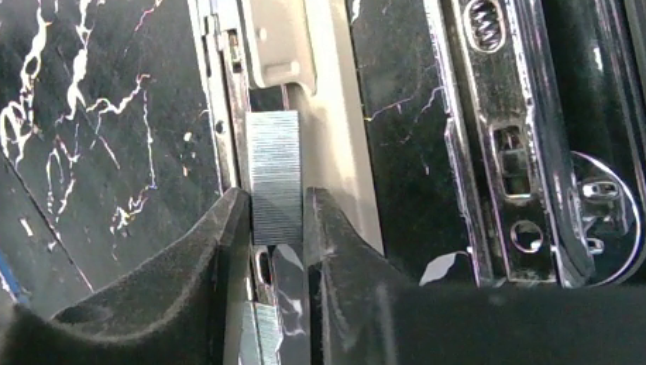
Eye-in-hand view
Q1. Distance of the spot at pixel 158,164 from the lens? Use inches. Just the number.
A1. 8.9

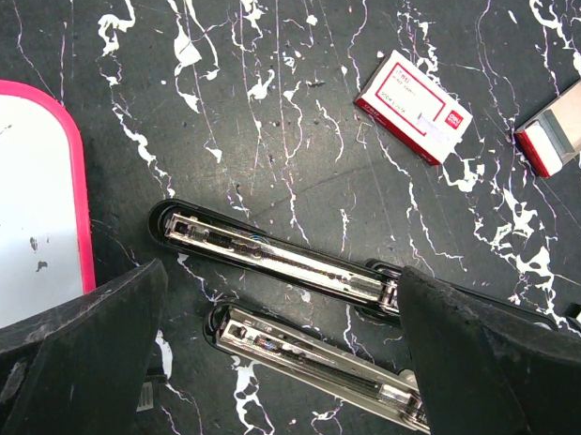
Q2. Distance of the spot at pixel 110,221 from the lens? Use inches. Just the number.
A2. 9.2

